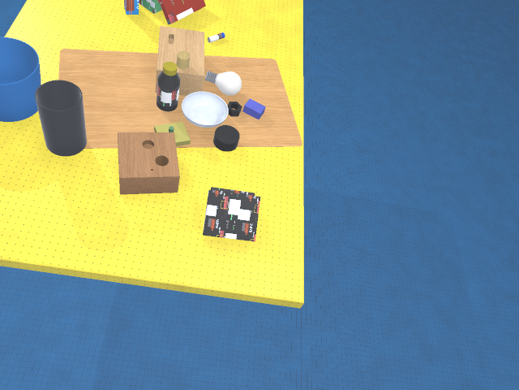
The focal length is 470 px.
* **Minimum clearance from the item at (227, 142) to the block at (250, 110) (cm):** 8.2 cm
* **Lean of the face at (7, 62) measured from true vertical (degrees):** 5 degrees
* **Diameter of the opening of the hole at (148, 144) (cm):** 2.3 cm
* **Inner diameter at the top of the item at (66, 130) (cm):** 7.8 cm
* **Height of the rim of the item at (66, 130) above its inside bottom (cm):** 12.2 cm
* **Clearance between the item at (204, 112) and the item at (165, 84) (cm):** 1.3 cm
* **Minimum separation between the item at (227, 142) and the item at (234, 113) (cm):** 5.6 cm
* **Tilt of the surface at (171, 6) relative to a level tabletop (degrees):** 52 degrees
